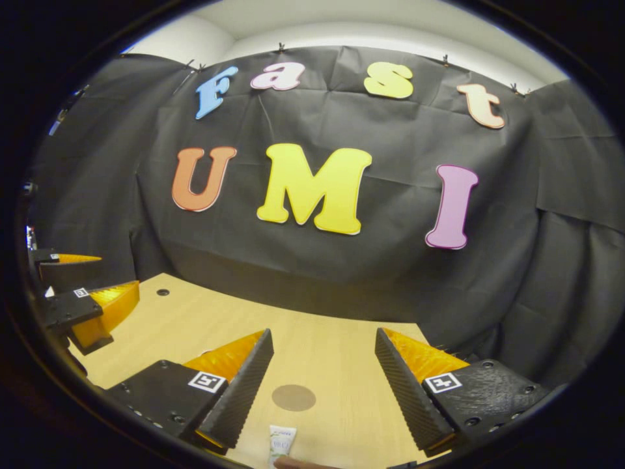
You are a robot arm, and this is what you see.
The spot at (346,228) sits 26 in from the camera.
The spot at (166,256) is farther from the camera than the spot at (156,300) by 6 in.
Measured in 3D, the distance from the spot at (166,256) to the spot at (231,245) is 13 in.
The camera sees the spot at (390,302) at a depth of 27 in.
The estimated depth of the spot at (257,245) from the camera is 28 in.
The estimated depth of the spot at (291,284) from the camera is 28 in.
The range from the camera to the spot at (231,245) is 28 in.
